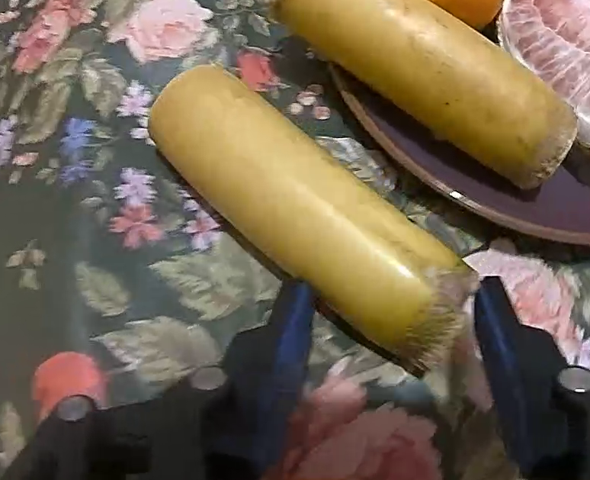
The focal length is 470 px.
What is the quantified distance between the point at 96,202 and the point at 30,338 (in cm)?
4.9

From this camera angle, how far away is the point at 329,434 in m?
0.121

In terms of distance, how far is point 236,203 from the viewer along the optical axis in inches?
5.14

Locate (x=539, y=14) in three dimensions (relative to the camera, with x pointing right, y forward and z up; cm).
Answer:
(9.4, 15.0, 8.8)

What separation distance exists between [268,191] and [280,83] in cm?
6.4

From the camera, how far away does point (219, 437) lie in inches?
2.95

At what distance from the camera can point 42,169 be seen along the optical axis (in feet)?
0.500

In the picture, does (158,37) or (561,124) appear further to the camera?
(158,37)

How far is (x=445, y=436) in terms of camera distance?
4.70 inches

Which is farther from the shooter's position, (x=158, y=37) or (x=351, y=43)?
(x=158, y=37)

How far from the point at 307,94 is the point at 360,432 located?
0.116 metres

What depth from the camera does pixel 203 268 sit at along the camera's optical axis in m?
0.140

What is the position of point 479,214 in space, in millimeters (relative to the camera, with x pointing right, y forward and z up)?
(56, 136, 7)

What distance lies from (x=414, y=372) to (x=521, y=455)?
0.060 meters

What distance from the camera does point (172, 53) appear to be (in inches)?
6.79

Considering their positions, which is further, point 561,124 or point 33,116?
point 33,116

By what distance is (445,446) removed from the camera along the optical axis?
118 mm

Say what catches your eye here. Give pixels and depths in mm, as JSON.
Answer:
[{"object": "peeled pomelo chunk", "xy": [585, 62], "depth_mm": 136}, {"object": "dark purple plate", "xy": [547, 214], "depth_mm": 138}]
